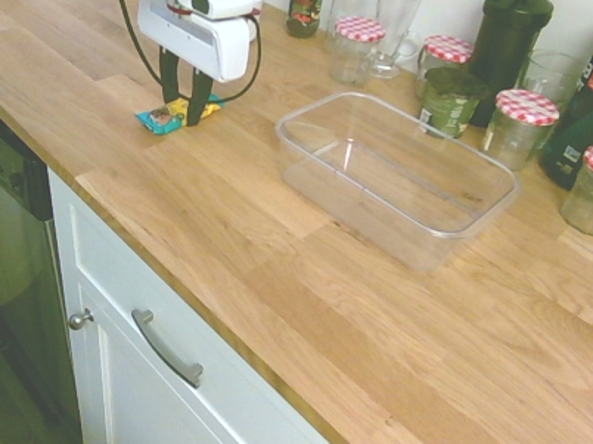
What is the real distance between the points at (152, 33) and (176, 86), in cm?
8.2
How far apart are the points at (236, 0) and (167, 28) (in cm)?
12.7
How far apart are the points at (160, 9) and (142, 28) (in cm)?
5.4
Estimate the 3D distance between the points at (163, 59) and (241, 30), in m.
0.160
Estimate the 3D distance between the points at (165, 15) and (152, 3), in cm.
3.2
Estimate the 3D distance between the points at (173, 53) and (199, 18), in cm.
11.9
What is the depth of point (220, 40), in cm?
68.9
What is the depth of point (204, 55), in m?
0.730
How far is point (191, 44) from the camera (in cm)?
74.5
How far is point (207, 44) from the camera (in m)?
0.720
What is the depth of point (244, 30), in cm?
70.4
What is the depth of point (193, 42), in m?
0.738
